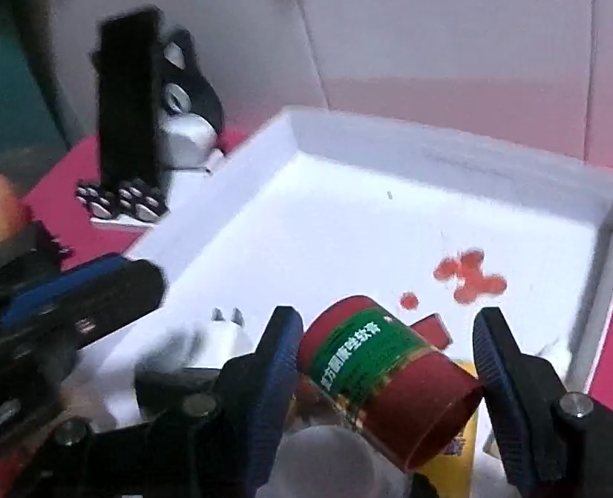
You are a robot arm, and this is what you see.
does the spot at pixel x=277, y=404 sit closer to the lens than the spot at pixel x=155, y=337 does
yes
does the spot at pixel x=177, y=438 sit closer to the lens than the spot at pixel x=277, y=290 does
yes
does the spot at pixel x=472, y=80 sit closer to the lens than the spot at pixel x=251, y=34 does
yes
